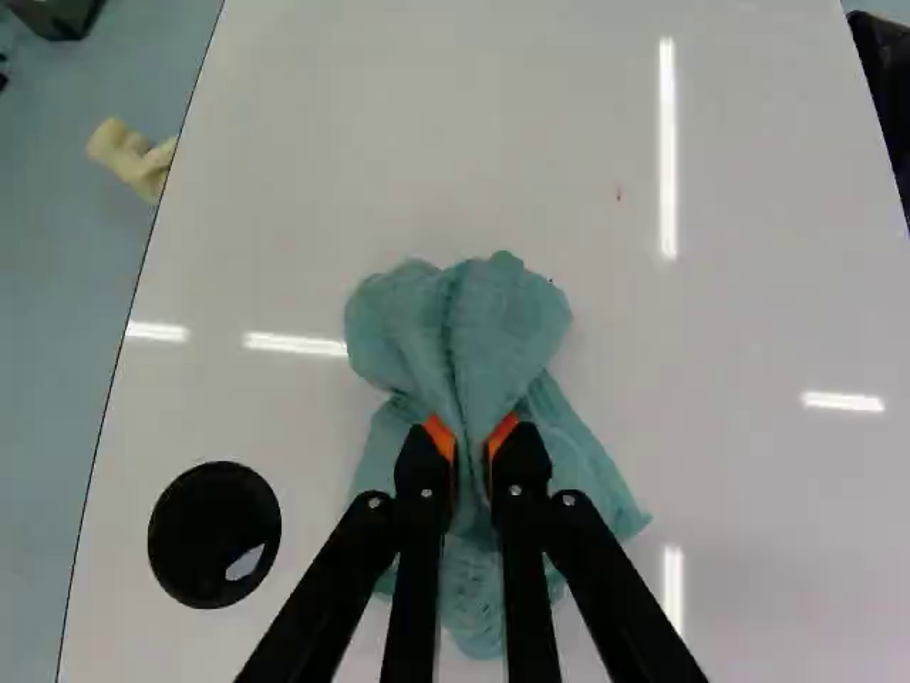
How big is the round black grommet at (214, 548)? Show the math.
Actual size ≈ 8.9 cm
Edge pixels: (214, 463), (214, 608)
Apparent size = 608 - 463 = 145 px
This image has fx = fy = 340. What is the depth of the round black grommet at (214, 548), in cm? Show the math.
Distance = focal length * actual size / apparent size = 340 * 8.9 / 145 = 20.9 cm
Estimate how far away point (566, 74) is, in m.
0.29
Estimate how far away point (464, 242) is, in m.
0.26
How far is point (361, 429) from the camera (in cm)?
23.0
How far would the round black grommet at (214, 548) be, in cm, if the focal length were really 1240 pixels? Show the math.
Distance = focal length * actual size / apparent size = 1240 * 8.9 / 145 = 76.1 cm
